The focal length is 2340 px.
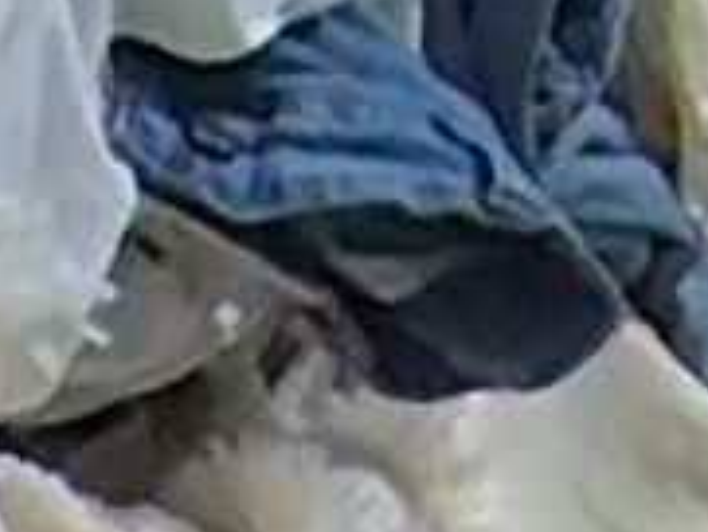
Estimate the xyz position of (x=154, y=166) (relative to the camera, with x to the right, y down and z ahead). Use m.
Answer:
(-0.048, -0.024, 0.566)

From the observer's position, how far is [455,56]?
0.691 metres

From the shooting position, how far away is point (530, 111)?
0.712 metres

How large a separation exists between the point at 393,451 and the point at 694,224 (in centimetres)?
17.2

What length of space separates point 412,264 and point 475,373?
0.048 m

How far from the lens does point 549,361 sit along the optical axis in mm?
610

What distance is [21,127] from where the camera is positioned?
524mm

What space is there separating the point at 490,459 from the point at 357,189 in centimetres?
13.1

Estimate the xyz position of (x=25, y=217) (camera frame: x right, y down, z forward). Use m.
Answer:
(-0.073, -0.011, 0.518)

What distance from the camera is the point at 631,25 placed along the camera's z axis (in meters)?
0.753

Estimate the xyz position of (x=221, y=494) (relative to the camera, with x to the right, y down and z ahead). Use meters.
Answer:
(-0.034, 0.058, 0.597)

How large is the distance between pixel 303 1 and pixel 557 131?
138 millimetres

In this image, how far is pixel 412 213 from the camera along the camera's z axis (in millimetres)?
575

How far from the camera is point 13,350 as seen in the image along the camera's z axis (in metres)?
0.508

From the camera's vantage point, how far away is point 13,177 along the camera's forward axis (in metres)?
0.519

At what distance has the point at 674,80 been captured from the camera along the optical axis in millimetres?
777

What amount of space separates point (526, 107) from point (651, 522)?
5.17 inches
